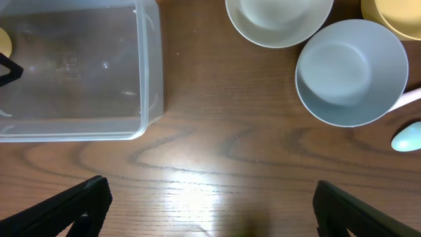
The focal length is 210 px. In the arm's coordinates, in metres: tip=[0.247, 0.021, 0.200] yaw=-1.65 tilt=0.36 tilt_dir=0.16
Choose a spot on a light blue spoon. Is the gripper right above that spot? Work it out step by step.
Light blue spoon: pixel (411, 134)
Where the gripper would land: (222, 129)
Gap right in the picture ≈ 0.243 m
Gap up in the picture ≈ -0.001 m
Picture right, in the arm's axes = (cos(yaw), sin(yaw)) = (cos(-1.65), sin(-1.65)) = (-0.079, -0.997)
Picture up, in the arm's axes = (-sin(yaw), cos(yaw)) = (0.997, -0.079)
Move = gap right * picture right + gap up * picture up = 0.243 * (-0.079, -0.997) + (-0.001) * (0.997, -0.079) = (-0.020, -0.242) m
New position = tip + move = (0.247, 0.021) + (-0.020, -0.242) = (0.227, -0.221) m
Distance to move = sqrt((-0.020)^2 + (-0.242)^2) = 0.243 m
Lined up (within 0.02 m)? 0.243 >= 0.02, so no
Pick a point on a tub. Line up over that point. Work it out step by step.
Tub: pixel (73, 73)
Where the gripper would land: (222, 129)
Gap right in the picture ≈ -0.223 m
Gap up in the picture ≈ 0.082 m
Picture right, in the arm's axes = (cos(yaw), sin(yaw)) = (cos(-1.65), sin(-1.65)) = (-0.079, -0.997)
Picture up, in the arm's axes = (-sin(yaw), cos(yaw)) = (0.997, -0.079)
Move = gap right * picture right + gap up * picture up = -0.223 * (-0.079, -0.997) + 0.082 * (0.997, -0.079) = (0.099, 0.216) m
New position = tip + move = (0.247, 0.021) + (0.099, 0.216) = (0.346, 0.237) m
Distance to move = sqrt(0.099^2 + 0.216^2) = 0.238 m
Lined up before moving (within 0.02 m)? 0.238 >= 0.02, so no
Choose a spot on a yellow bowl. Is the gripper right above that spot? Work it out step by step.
Yellow bowl: pixel (395, 16)
Where the gripper would land: (222, 129)
Gap right in the picture ≈ 0.215 m
Gap up in the picture ≈ 0.147 m
Picture right, in the arm's axes = (cos(yaw), sin(yaw)) = (cos(-1.65), sin(-1.65)) = (-0.079, -0.997)
Picture up, in the arm's axes = (-sin(yaw), cos(yaw)) = (0.997, -0.079)
Move = gap right * picture right + gap up * picture up = 0.215 * (-0.079, -0.997) + 0.147 * (0.997, -0.079) = (0.130, -0.226) m
New position = tip + move = (0.247, 0.021) + (0.130, -0.226) = (0.377, -0.205) m
Distance to move = sqrt(0.130^2 + (-0.226)^2) = 0.261 m
Lined up (within 0.02 m)? 0.261 >= 0.02, so no
